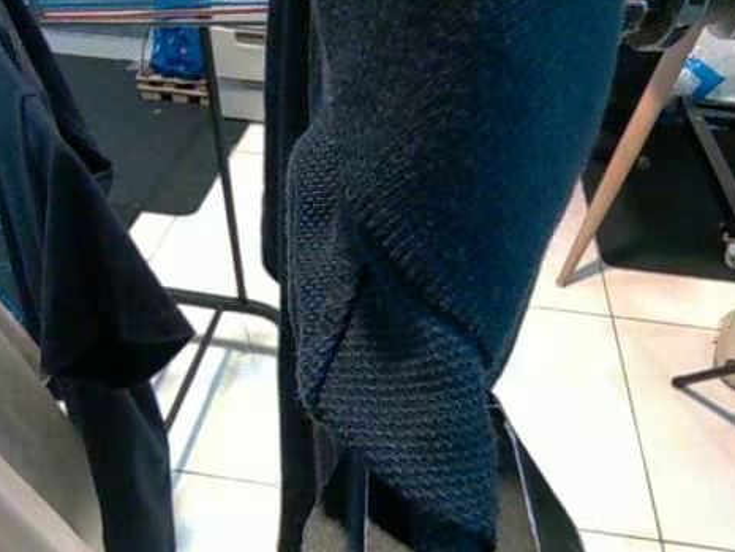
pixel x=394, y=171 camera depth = 6.8 centimeters.
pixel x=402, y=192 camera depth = 6.7 centimeters.
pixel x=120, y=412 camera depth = 60.2 centimeters.
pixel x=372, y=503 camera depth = 6.9 centimeters.
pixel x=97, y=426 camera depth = 59.7 centimeters.
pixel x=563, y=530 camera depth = 6.7 centimeters.
